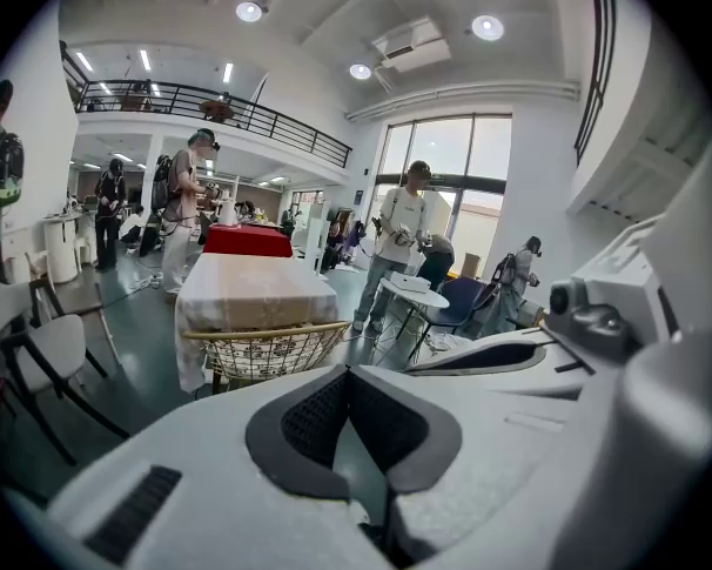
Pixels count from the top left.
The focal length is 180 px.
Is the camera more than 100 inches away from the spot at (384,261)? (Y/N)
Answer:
N
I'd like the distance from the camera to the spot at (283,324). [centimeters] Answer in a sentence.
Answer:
Along the camera's viewing axis, the spot at (283,324) is 67.9 centimeters out.
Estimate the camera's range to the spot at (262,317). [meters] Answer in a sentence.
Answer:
The camera is separated from the spot at (262,317) by 0.611 meters.
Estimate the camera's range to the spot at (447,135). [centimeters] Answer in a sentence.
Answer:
The depth of the spot at (447,135) is 320.4 centimeters.
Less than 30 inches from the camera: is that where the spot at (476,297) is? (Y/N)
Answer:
N
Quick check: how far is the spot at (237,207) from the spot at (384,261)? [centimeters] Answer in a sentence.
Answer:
Taking depth into account, the spot at (237,207) and the spot at (384,261) are 239.2 centimeters apart.
